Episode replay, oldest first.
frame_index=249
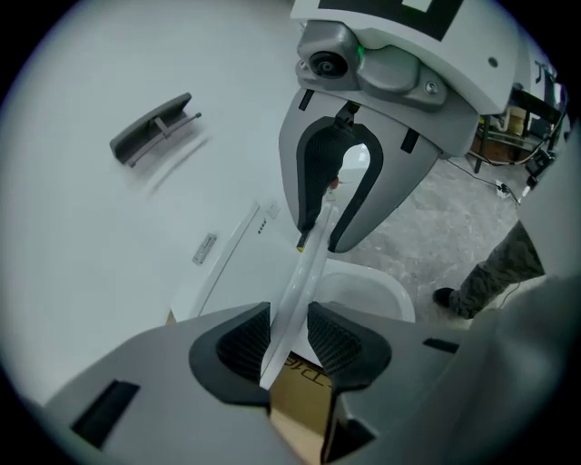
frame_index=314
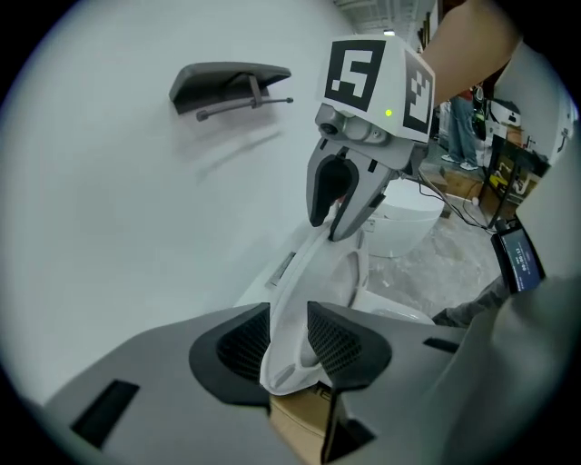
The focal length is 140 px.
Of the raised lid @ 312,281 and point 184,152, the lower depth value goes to the raised lid @ 312,281.
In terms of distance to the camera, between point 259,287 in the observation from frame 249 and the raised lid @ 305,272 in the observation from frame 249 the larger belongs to point 259,287 in the observation from frame 249.
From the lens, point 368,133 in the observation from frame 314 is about 9 cm away.
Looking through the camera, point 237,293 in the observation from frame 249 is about 33 cm away.
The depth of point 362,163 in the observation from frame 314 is 11 cm.
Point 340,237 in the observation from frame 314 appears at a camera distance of 15 cm.
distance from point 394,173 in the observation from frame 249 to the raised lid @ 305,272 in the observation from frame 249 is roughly 10 cm
